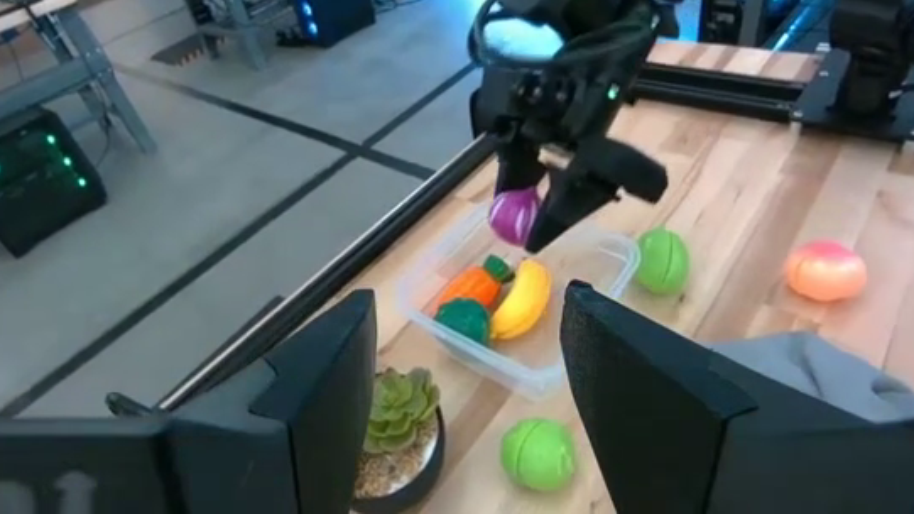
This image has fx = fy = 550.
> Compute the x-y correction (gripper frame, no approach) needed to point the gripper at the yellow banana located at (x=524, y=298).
Right by 8.9cm, down by 18.6cm.
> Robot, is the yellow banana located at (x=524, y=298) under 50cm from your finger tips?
Yep.
